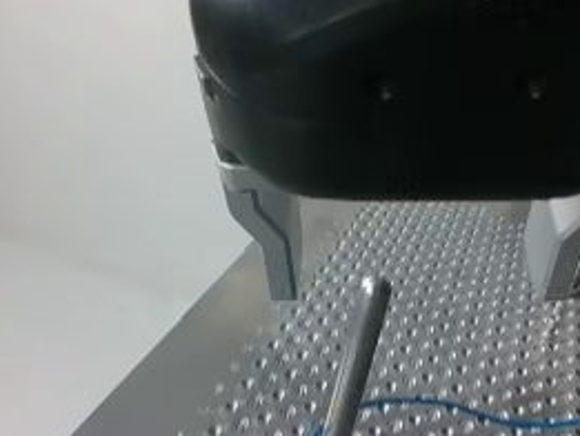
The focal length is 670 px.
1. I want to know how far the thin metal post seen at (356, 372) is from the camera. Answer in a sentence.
The distance between the lens and the thin metal post seen at (356, 372) is 0.24 m.
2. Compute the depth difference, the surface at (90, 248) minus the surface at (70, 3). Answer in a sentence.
Subtracting the depth of the surface at (70, 3) from that of the surface at (90, 248) gives 0.24 m.
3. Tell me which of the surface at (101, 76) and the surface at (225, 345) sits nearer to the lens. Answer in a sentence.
Of the surface at (101, 76) and the surface at (225, 345), the camera is closer to the surface at (225, 345).
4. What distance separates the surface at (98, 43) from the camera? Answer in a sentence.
The surface at (98, 43) is at a depth of 1.36 m.
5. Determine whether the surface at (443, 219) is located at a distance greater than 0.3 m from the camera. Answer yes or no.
Yes
